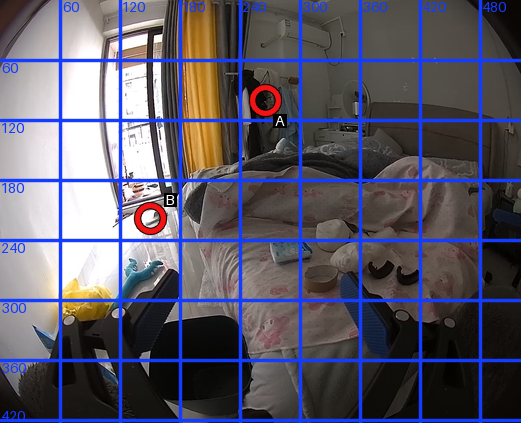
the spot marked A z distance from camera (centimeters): 188
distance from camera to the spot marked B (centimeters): 179
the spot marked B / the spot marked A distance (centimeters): 170
